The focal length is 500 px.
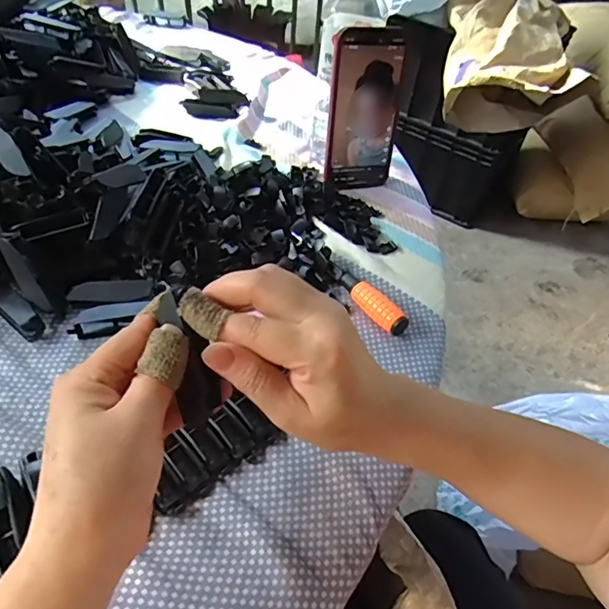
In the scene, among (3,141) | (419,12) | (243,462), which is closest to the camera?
(243,462)

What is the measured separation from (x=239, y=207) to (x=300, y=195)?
0.234 feet

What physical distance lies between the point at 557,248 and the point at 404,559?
171.3 cm

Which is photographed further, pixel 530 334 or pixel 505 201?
pixel 505 201

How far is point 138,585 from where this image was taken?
0.274m

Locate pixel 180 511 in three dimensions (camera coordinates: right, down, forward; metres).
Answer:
(-0.075, 0.126, 0.303)

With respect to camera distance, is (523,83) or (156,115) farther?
(523,83)

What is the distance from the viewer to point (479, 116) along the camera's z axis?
153.3 cm

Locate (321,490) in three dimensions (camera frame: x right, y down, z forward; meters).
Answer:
(0.011, 0.120, 0.321)

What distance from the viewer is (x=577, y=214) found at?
6.151 ft

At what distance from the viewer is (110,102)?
2.196 feet

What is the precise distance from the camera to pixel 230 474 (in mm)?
324

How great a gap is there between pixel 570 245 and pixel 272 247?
1825 millimetres

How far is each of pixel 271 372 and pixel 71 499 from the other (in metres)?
0.099

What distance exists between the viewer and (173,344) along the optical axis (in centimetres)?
23.7

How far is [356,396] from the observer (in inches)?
9.59

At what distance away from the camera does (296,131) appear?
0.648m

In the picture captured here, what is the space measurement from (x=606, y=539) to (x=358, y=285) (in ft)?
0.817

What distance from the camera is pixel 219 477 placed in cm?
32.1

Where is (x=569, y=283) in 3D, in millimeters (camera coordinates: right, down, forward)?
(937, -75, 1753)

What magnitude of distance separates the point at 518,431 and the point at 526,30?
1.543m

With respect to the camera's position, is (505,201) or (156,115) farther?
(505,201)

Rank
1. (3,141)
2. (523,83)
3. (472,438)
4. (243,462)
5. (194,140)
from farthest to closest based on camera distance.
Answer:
(523,83), (194,140), (3,141), (243,462), (472,438)
